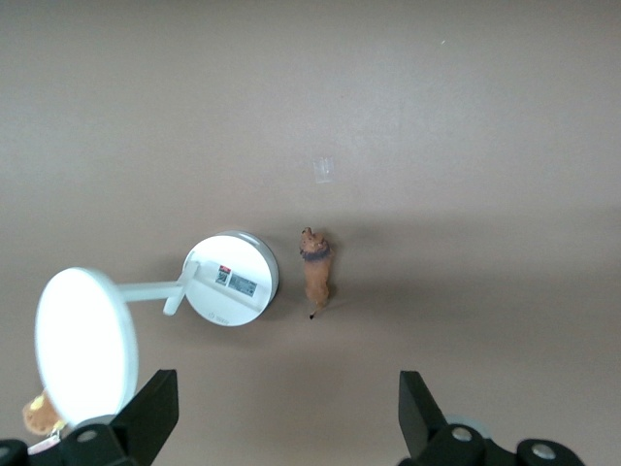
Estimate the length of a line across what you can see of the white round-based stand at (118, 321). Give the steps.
True size ~ 24.7 cm
Edge pixels: (41, 375), (247, 233)
Size in pixels = sqrt((247 - 41)**2 + (375 - 233)**2) = 250 px
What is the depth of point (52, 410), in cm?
54.7
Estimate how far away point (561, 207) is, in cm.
42.8
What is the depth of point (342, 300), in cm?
48.5
